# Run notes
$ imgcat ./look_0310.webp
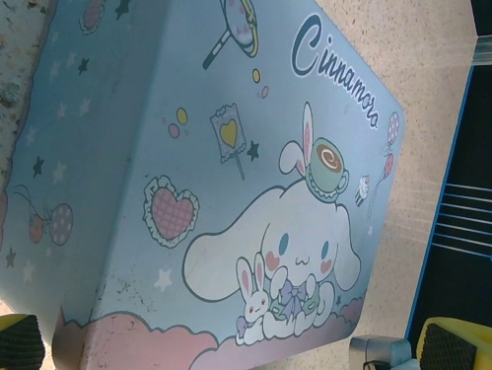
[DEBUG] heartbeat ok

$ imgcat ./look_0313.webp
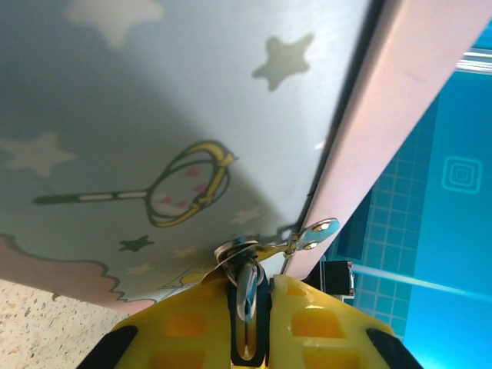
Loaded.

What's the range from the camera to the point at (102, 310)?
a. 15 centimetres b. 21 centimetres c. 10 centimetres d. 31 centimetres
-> b
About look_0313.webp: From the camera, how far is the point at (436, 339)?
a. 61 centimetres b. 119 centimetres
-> a
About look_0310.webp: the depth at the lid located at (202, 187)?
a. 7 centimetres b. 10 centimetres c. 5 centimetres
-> b
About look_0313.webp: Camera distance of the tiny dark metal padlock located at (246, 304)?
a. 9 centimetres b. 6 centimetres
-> b
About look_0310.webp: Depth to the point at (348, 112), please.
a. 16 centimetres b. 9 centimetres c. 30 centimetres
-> a
